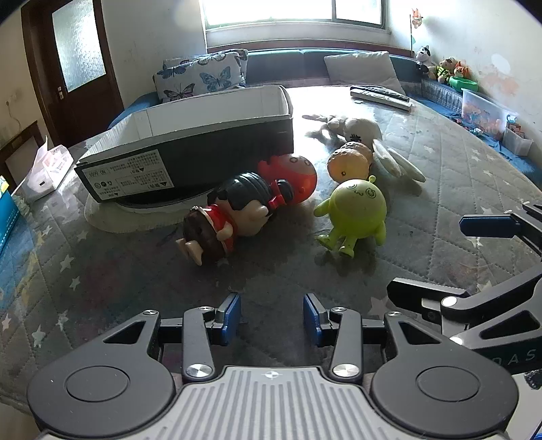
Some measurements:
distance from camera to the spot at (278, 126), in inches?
Around 9.4 in.

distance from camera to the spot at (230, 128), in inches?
Around 9.1 in.

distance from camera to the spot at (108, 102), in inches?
Around 64.1 in.

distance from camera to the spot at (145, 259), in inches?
Around 8.4 in.

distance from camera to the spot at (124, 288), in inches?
Around 7.5 in.

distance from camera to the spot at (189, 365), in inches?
Around 2.5 in.

